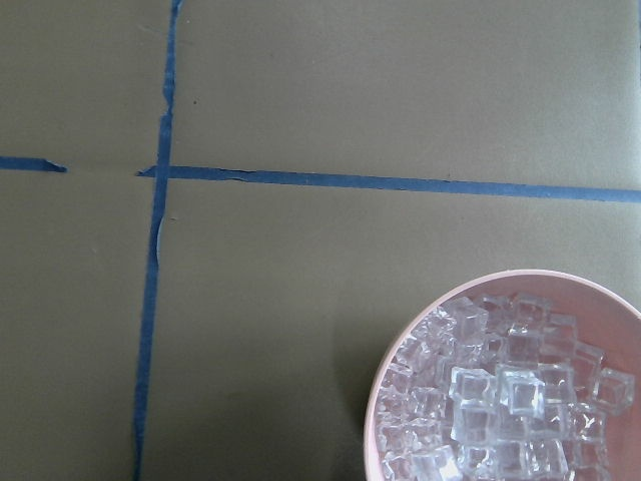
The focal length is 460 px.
How far is pixel (194, 132) from where the picture was taken?
37 cm
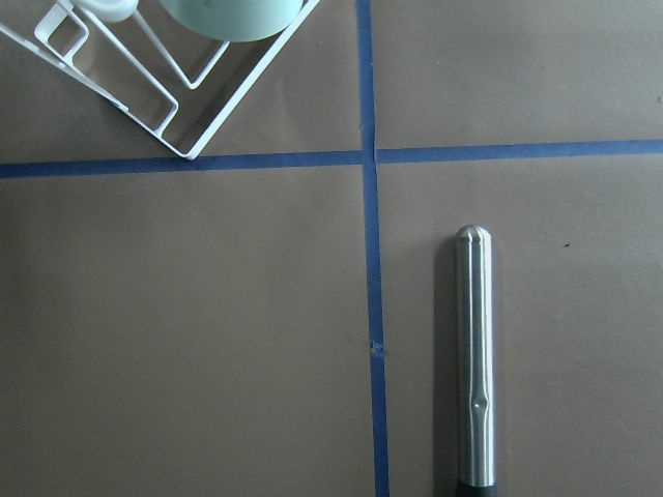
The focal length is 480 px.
How far is pixel (316, 113) from where the picture was taken?
33 cm
